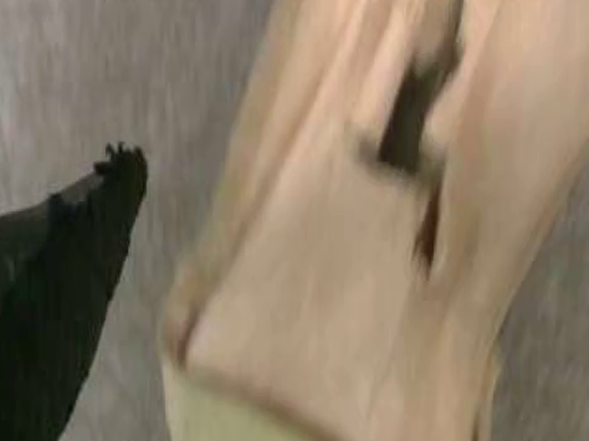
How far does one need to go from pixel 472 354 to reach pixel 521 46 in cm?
5.5

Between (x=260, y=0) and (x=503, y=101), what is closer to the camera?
(x=503, y=101)

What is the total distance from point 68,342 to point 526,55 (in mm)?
102

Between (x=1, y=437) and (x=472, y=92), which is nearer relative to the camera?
(x=1, y=437)

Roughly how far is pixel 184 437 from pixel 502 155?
0.288 feet

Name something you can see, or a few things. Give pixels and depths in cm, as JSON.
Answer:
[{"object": "tan bag", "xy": [425, 159], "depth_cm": 13.5}]

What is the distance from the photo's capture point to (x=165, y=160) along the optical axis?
19.5 centimetres

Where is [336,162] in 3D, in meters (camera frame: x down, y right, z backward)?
(-0.010, 0.010, -0.136)

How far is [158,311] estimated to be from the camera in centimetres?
19.6

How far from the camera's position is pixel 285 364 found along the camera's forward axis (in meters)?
0.142

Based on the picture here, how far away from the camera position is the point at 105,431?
19.8cm

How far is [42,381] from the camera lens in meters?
0.090

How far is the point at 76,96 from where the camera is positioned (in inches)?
7.79

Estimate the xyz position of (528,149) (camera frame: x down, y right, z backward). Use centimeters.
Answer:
(-1.2, 5.4, -13.3)

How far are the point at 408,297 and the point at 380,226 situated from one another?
0.014 m

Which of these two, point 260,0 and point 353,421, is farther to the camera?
point 260,0

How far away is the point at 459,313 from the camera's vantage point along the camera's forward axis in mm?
139

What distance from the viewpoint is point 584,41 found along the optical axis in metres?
0.129
